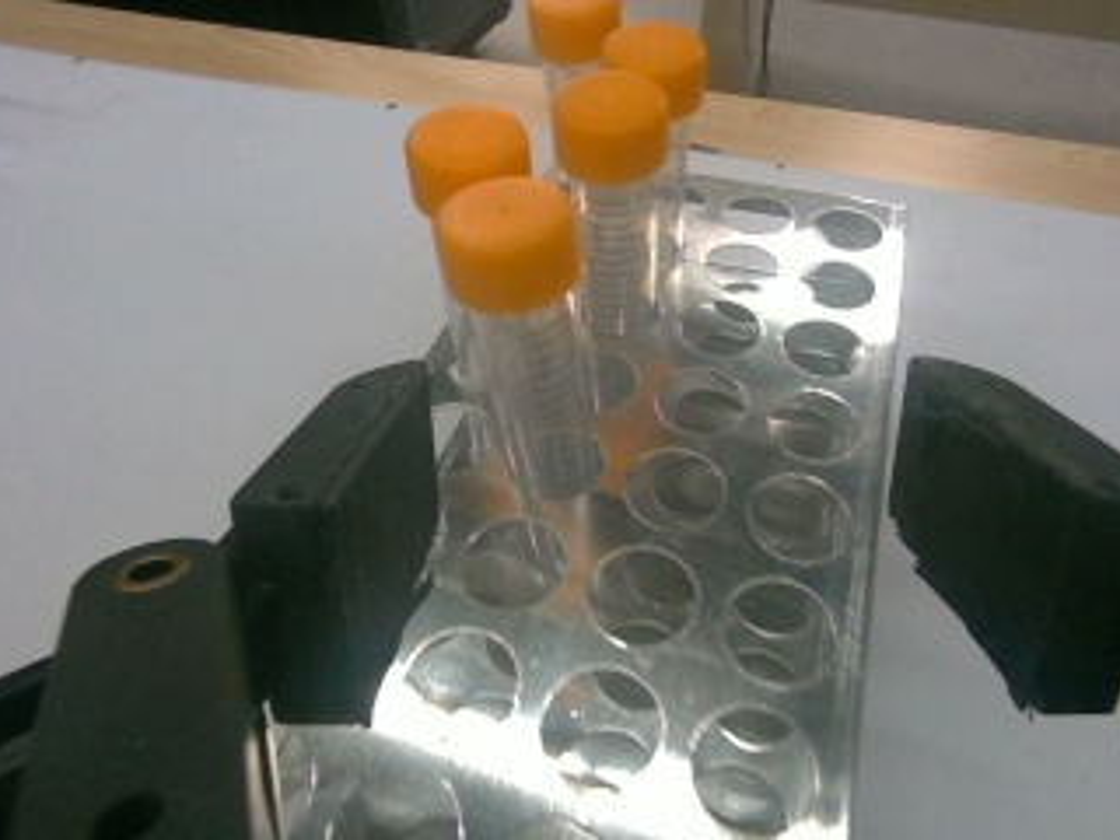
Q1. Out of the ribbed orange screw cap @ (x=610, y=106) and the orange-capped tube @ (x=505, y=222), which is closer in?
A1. The orange-capped tube

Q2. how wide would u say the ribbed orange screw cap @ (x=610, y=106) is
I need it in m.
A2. Roughly 0.020 m

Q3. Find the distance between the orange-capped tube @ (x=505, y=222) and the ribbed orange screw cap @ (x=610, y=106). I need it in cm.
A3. Roughly 4.1 cm

